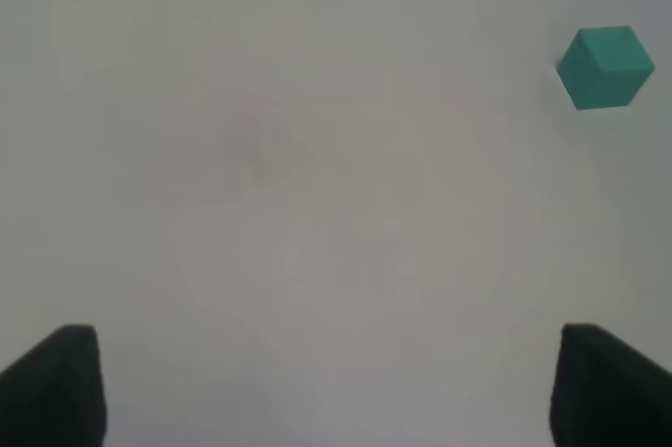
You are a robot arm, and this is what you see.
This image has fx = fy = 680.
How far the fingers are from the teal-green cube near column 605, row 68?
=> roughly 0.392 meters
